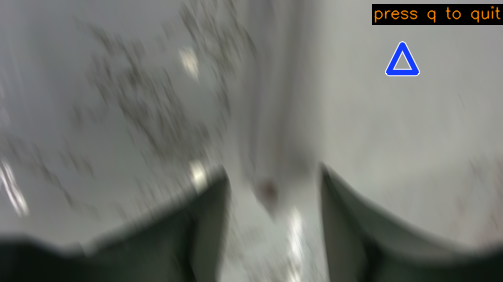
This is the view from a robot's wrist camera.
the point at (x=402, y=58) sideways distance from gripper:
right: 64 mm
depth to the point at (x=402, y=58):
167 mm
